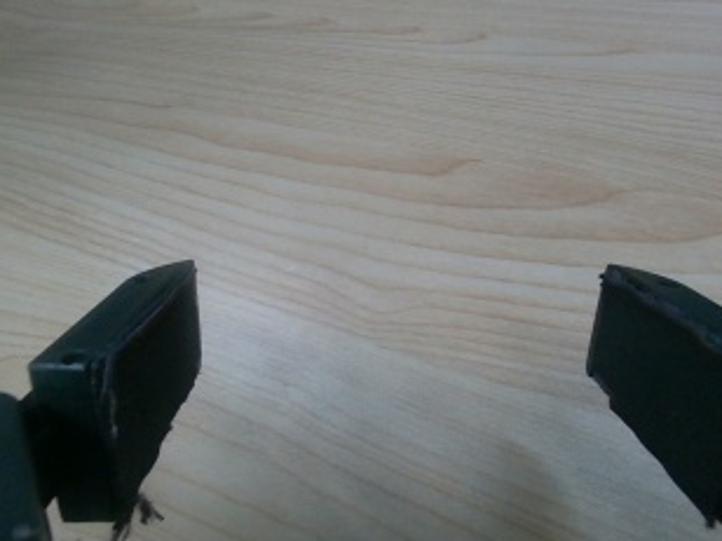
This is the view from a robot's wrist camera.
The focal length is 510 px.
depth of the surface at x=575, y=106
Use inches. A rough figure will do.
around 8 inches

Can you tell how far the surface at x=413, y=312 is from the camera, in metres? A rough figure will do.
around 0.15 metres

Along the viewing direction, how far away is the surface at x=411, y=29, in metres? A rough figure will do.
around 0.26 metres

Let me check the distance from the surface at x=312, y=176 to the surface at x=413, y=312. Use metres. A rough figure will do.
around 0.07 metres

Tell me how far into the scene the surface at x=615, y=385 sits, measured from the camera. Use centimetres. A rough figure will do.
around 9 centimetres

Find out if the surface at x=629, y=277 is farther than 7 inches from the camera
no

